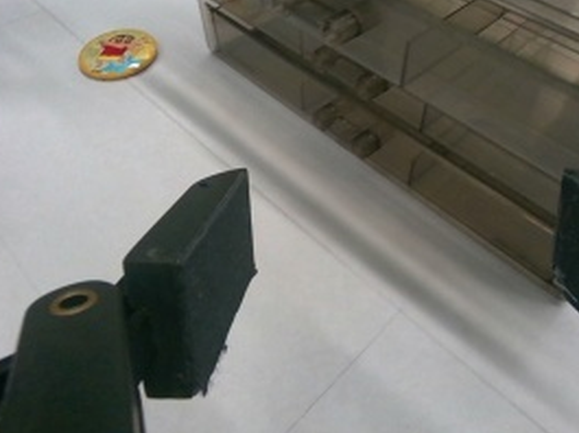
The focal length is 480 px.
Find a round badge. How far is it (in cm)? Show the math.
Pixel: (121, 53)
Edges: (78, 62), (156, 47)
Apparent size = √((156 − 78)² + (62 − 47)²) = 79 px
Actual size ≈ 4.3 cm
Depth = focal length × actual size ÷ apparent size = 480 × 4.3 ÷ 79 = 26.1 cm
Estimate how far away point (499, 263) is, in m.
0.197
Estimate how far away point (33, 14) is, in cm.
30.5
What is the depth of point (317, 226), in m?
0.207
